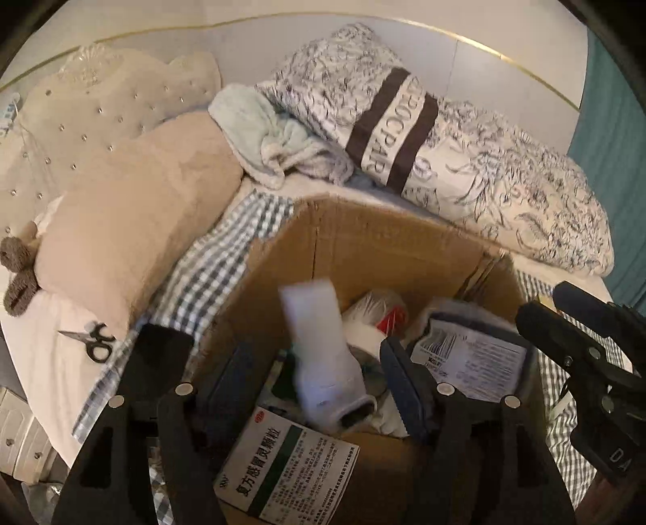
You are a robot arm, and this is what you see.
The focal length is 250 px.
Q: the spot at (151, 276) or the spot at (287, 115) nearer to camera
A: The spot at (151, 276)
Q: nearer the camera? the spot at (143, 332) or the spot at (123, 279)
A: The spot at (123, 279)
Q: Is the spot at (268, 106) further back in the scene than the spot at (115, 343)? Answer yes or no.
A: Yes
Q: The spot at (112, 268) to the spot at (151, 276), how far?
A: 0.053 m
